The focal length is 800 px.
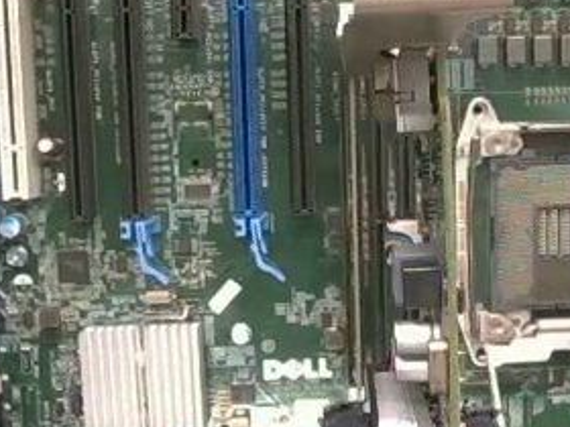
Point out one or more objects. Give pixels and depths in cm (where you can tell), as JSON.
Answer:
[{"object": "green motherboard", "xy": [184, 165], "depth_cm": 30.3}, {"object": "gpu", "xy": [404, 208]}, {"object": "open CPU socket", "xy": [552, 230], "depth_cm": 29.8}]

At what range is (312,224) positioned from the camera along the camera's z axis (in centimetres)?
30.3

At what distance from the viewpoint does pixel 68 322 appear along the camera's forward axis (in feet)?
1.022

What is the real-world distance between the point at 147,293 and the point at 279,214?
0.190ft

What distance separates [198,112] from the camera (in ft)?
0.986

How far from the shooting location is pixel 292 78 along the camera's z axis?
11.31 inches

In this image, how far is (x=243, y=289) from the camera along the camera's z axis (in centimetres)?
30.7

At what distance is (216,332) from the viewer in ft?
1.015

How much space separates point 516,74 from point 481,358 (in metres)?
0.109

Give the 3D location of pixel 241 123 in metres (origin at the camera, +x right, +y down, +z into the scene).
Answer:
(-0.015, -0.033, 0.291)

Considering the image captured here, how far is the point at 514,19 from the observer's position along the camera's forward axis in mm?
291

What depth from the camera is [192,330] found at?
30.1 cm

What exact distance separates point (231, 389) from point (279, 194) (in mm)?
77

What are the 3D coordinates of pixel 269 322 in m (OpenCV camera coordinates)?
(-0.005, 0.041, 0.308)

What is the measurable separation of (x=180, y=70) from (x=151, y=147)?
0.100ft
